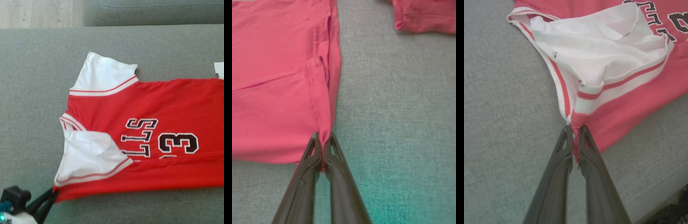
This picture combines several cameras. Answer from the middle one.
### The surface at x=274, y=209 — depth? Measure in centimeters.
9.8 cm.

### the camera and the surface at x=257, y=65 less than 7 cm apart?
No.

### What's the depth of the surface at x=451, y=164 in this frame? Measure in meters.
0.110 m.

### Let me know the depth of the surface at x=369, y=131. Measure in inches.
4.8 in.

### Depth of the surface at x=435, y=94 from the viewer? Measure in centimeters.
13.6 cm.

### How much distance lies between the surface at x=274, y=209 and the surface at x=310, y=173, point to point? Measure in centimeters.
5.8 cm.

